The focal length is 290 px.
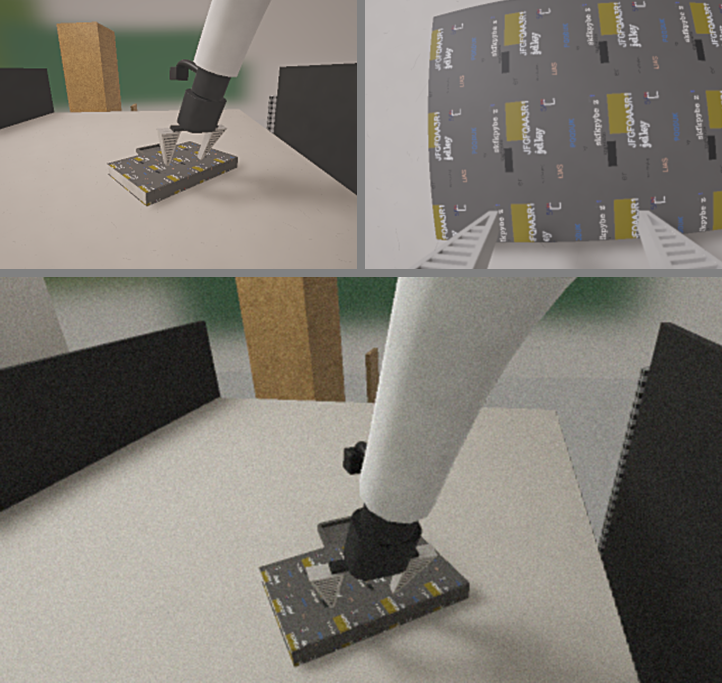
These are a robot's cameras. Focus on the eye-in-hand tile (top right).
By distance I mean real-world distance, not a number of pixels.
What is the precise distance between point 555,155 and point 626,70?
66mm

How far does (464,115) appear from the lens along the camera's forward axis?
17.7cm

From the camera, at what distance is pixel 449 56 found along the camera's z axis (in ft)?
0.602

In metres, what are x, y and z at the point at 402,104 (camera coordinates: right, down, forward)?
(-0.117, -0.026, 0.217)

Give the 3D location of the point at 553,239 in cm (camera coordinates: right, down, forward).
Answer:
(0.5, 6.2, 16.0)

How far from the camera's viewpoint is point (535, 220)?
0.163 m

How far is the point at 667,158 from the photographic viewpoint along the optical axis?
0.152m

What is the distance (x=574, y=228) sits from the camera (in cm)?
15.8

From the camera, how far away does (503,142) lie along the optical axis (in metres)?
0.171

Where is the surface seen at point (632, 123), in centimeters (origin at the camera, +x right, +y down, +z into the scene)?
(5.0, -0.7, 15.7)

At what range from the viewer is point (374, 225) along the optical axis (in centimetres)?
21.5

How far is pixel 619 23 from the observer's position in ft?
0.537

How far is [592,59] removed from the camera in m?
0.165
